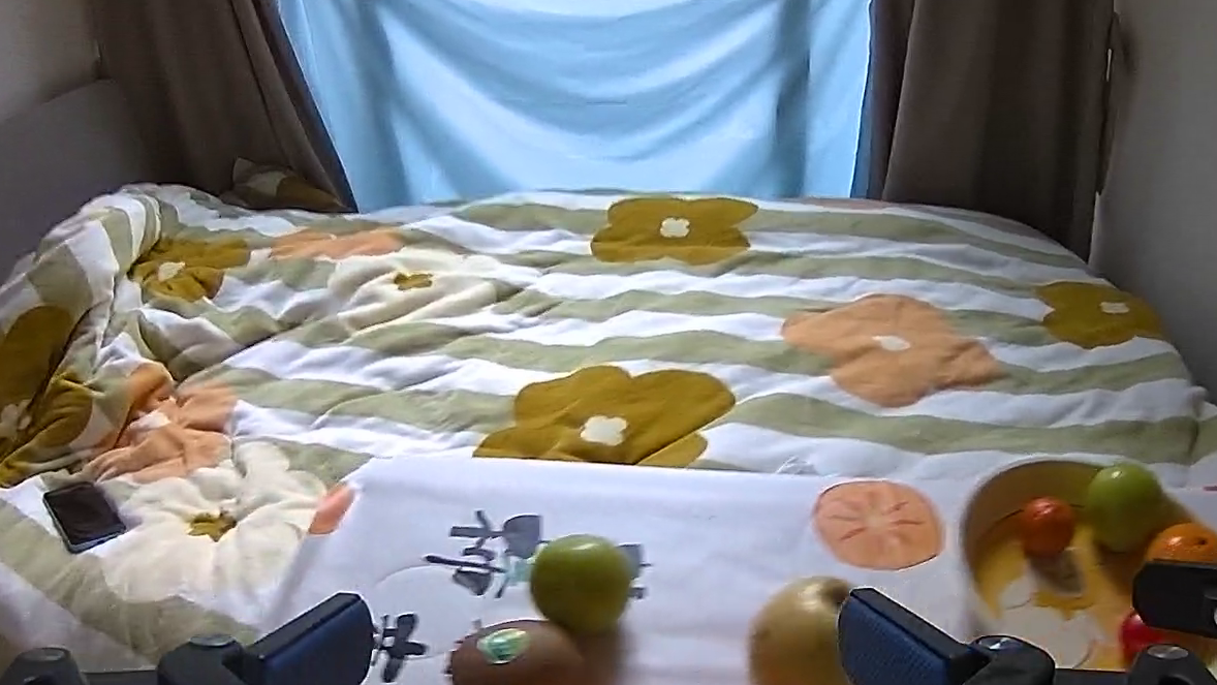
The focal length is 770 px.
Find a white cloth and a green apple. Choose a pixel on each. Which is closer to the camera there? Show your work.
White cloth: at (701, 537), depth ≈ 44.5 cm
Green apple: at (580, 584), depth ≈ 37.1 cm
Comparison: 37.1 < 44.5
Closer: green apple
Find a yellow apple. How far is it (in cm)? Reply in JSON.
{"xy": [805, 651], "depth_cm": 31.6}
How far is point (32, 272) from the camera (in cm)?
81.2
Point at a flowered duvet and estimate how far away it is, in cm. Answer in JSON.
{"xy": [722, 351], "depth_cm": 94.1}
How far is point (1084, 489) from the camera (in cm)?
42.5
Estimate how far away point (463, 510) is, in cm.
47.1
